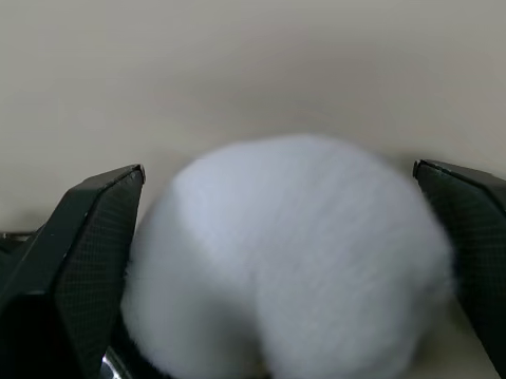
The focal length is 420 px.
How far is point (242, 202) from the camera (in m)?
0.076
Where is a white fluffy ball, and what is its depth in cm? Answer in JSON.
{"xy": [287, 259], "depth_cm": 6.9}
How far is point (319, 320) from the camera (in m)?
0.064
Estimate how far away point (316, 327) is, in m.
0.064
